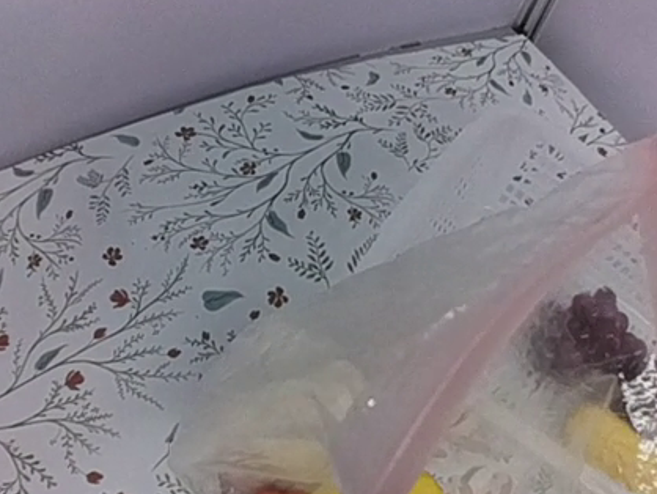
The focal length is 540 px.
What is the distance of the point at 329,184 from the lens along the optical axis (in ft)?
1.604

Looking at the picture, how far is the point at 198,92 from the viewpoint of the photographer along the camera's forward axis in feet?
1.759

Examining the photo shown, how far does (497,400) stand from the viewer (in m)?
0.348

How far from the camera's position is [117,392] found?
0.363 m

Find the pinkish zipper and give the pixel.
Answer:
(497, 329)

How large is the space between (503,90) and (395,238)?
0.368 m

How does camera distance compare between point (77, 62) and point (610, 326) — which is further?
point (77, 62)

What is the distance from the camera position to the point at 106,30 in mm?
418

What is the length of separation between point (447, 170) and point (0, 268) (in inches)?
14.58

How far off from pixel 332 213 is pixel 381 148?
9.7cm

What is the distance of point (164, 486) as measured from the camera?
13.12 inches

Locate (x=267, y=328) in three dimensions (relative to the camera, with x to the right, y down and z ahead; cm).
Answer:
(-4.6, 6.1, 40.3)

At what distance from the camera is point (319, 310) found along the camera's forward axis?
40.7cm

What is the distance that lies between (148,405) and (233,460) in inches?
3.00

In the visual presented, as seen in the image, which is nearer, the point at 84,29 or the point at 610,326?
the point at 610,326

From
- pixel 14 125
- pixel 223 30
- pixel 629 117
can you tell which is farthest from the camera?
pixel 629 117

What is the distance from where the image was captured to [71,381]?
36.1 centimetres

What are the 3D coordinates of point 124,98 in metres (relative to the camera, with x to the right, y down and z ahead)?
(-0.200, -0.146, 0.489)
